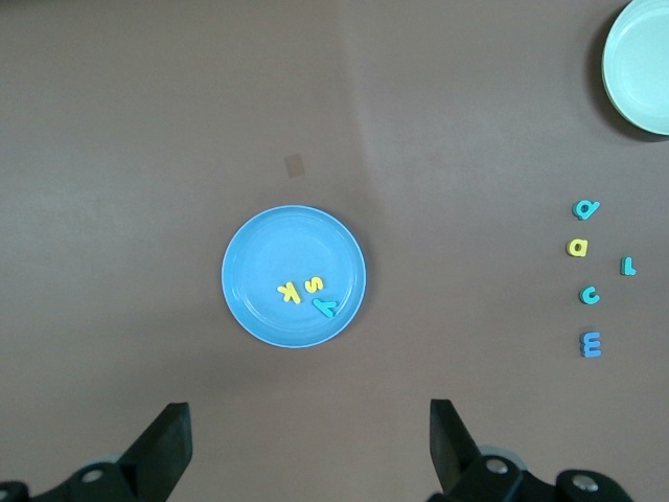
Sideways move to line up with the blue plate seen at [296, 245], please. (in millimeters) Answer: left 49 millimeters
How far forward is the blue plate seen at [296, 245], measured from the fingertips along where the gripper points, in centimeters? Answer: around 41.0 centimeters
